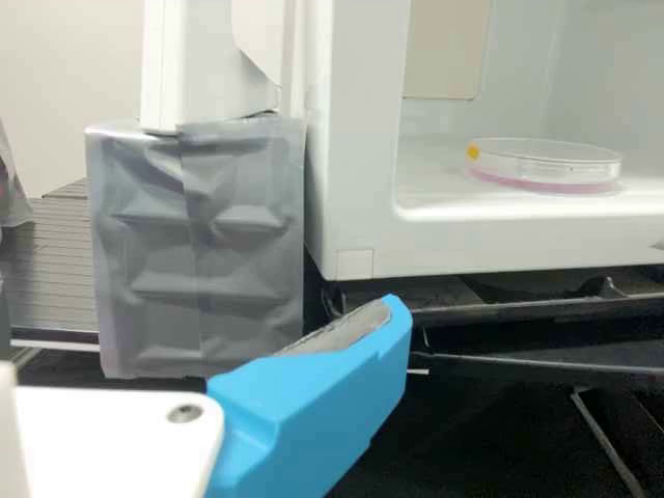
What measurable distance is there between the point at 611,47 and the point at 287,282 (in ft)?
1.283

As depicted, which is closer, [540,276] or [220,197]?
[220,197]

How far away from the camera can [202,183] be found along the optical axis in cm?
20.3

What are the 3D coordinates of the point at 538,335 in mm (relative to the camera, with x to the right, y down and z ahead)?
(118, 50, 268)

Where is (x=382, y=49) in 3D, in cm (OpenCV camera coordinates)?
(2.3, -9.0, 21.2)

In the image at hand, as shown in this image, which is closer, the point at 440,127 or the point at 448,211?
the point at 448,211

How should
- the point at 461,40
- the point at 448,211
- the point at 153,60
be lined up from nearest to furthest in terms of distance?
the point at 153,60 → the point at 448,211 → the point at 461,40

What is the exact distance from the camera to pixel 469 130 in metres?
0.489

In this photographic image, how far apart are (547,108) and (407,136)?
0.154 m

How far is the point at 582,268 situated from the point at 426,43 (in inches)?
10.78

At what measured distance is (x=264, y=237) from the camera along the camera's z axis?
0.714 ft

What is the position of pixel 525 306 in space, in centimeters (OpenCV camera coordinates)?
(10.8, 3.3, 26.2)

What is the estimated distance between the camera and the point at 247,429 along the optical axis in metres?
0.070

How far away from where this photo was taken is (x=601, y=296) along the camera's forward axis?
27.9cm

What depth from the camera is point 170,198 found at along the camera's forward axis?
0.205m

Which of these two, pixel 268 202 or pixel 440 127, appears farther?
pixel 440 127

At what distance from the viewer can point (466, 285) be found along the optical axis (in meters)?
0.275

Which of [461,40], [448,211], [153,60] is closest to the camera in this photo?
[153,60]

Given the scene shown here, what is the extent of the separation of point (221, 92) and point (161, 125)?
42mm

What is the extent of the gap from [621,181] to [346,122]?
0.224m

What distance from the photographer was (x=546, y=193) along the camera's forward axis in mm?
287

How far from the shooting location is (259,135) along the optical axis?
0.664 ft

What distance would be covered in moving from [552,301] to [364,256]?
11.3cm
